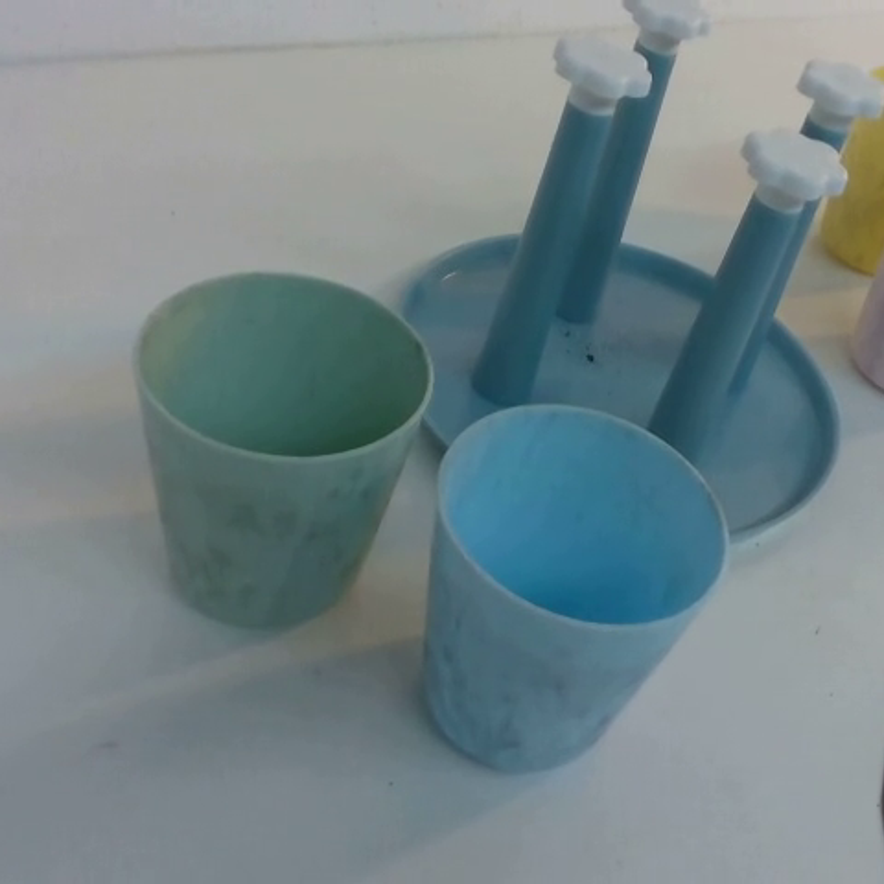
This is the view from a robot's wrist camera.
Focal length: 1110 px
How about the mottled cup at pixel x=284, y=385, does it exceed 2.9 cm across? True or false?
True.
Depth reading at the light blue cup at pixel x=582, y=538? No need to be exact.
34 cm.
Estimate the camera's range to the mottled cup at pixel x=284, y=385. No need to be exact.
35 cm.
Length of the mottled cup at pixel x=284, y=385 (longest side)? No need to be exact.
10 cm.
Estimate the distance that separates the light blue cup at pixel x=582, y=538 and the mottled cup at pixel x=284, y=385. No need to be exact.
11 cm.
